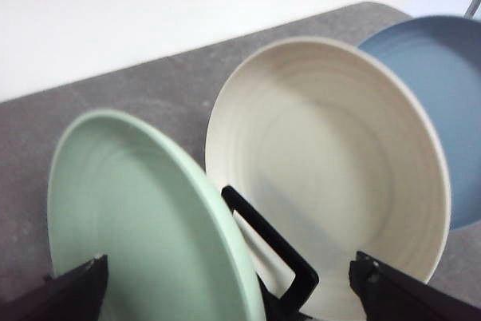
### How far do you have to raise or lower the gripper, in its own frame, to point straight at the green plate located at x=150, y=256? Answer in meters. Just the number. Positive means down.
0.047

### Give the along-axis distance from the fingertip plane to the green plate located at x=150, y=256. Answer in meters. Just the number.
0.086

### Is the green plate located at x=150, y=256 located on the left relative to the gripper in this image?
Yep

